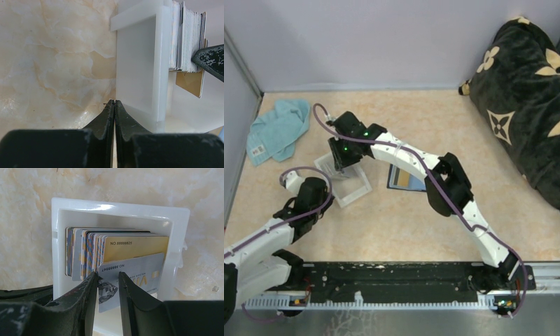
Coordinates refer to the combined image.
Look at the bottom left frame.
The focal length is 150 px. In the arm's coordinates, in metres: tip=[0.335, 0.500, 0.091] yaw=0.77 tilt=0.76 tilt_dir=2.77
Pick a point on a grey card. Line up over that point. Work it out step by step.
Grey card: at (141, 269)
Where the gripper would land: (108, 273)
Error right in the picture ~ 0.028 m
Error up in the picture ~ 0.001 m
Picture right, in the arm's axes = (cos(yaw), sin(yaw)) = (cos(0.77), sin(0.77)) = (0.718, 0.696)
Picture up, in the arm's axes = (-sin(yaw), cos(yaw)) = (-0.696, 0.718)
Move = error right * picture right + error up * picture up = 0.028 * (0.718, 0.696) + 0.001 * (-0.696, 0.718) = (0.019, 0.020) m
New position = tip + move = (0.335, 0.500) + (0.019, 0.020) = (0.354, 0.520) m
Distance to move = sqrt(0.019**2 + 0.020**2) = 0.028 m
Already lined up (within 0.02 m)? 0.028 >= 0.02, so no
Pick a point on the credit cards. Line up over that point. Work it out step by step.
Credit cards: at (118, 247)
Where the gripper would land: (108, 273)
Error right in the picture ~ 0.009 m
Error up in the picture ~ 0.027 m
Picture right, in the arm's axes = (cos(yaw), sin(yaw)) = (cos(0.77), sin(0.77)) = (0.718, 0.696)
Picture up, in the arm's axes = (-sin(yaw), cos(yaw)) = (-0.696, 0.718)
Move = error right * picture right + error up * picture up = 0.009 * (0.718, 0.696) + 0.027 * (-0.696, 0.718) = (-0.012, 0.026) m
New position = tip + move = (0.335, 0.500) + (-0.012, 0.026) = (0.323, 0.526) m
Distance to move = sqrt((-0.012)**2 + 0.026**2) = 0.029 m
Already lined up (within 0.02 m)? 0.029 >= 0.02, so no
